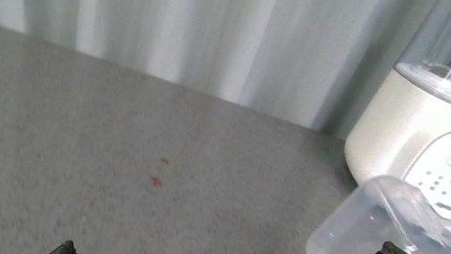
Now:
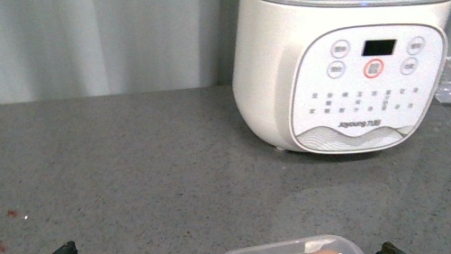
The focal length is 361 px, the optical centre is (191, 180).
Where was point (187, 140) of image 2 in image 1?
[298, 165]
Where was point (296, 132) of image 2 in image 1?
hidden
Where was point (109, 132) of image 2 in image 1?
[236, 133]
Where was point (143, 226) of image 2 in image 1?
[262, 212]
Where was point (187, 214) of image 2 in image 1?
[296, 218]
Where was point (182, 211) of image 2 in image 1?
[291, 214]
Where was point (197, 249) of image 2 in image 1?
[302, 244]
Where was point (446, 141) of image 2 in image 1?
out of view
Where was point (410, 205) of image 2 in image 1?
out of view
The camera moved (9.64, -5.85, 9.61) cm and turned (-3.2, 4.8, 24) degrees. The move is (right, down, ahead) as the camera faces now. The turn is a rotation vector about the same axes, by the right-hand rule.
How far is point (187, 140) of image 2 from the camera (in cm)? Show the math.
Match in image 1: (298, 165)
Lens distortion: small
With the camera's turn undone = (298, 165) rotated by (3.2, -4.8, -24) degrees = (248, 110)
Parallax in x = 248 - 187 = 61 px
Pixels from centre = 248 - 191 = 57 px
Depth = (focal length * move right - pixels from centre * move ahead) / parallax = (361 * 9.64 - 57 * 9.61) / 61 = (3480.04 - 547.77) / 61 = 2932.27 / 61 = 48.1 cm
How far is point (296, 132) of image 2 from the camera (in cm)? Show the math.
Match in image 1: hidden, so can't triangulate
Depth by eye: about 37.9 cm
